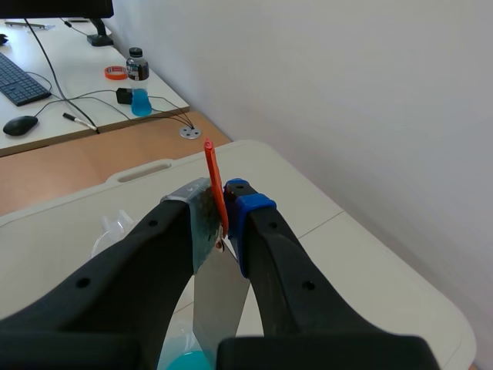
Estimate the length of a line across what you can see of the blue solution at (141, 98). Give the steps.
Actual size ≈ 9.2 cm
Opposite edges: (141, 89), (141, 116)
Apparent size = 116 - 89 = 27 px
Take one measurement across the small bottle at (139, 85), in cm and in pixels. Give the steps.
Actual size ≈ 22.5 cm
Opposite edges: (135, 48), (143, 115)
Apparent size = √((143 - 135)² + (115 - 48)²) = 67 px
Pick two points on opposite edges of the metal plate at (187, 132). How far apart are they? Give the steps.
Actual size ≈ 7.3 cm
Opposite edges: (179, 133), (201, 133)
Apparent size = 201 - 179 = 22 px
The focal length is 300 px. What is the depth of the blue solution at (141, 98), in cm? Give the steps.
Depth = focal length · actual size / apparent size = 300 · 9.2 / 27 = 102.2 cm
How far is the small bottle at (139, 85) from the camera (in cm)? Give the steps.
Depth = focal length · actual size / apparent size = 300 · 22.5 / 67 = 100.7 cm
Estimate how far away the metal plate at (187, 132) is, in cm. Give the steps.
Depth = focal length · actual size / apparent size = 300 · 7.3 / 22 = 99.5 cm
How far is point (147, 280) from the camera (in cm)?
8.0
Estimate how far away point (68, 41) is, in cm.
140.4
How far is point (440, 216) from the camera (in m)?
0.579
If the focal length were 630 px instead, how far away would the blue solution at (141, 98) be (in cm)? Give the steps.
Depth = focal length · actual size / apparent size = 630 · 9.2 / 27 = 214.7 cm
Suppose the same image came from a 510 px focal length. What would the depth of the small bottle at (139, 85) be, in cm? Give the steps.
Depth = focal length · actual size / apparent size = 510 · 22.5 / 67 = 171.3 cm
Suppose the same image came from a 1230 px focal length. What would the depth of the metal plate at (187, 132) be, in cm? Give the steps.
Depth = focal length · actual size / apparent size = 1230 · 7.3 / 22 = 408.1 cm
